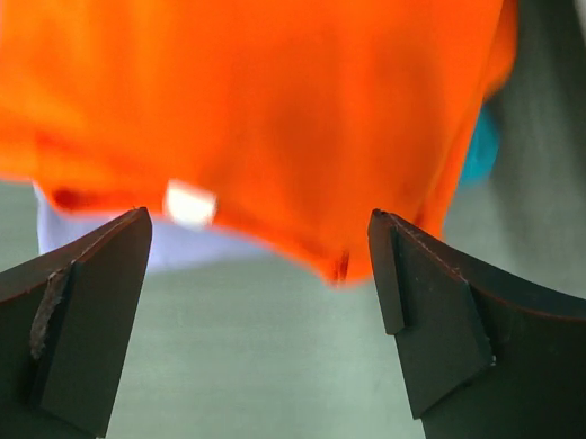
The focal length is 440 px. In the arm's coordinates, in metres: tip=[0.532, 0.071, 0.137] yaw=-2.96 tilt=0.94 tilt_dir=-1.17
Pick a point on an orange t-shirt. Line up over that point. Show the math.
Orange t-shirt: at (294, 59)
Going straight down, the gripper lands at: (289, 215)
Gap right in the picture ≈ 0.006 m
Gap up in the picture ≈ 0.064 m
Picture right, in the arm's axes = (cos(yaw), sin(yaw)) = (cos(-2.96), sin(-2.96)) = (-0.984, -0.181)
Picture up, in the arm's axes = (-sin(yaw), cos(yaw)) = (0.181, -0.984)
Move = gap right * picture right + gap up * picture up = 0.006 * (-0.984, -0.181) + 0.064 * (0.181, -0.984) = (0.006, -0.064) m
New position = tip + move = (0.532, 0.071) + (0.006, -0.064) = (0.538, 0.007) m
Distance to move = sqrt(0.006^2 + (-0.064)^2) = 0.064 m
Lined up to begin with (within 0.02 m)? 0.064 >= 0.02, so no
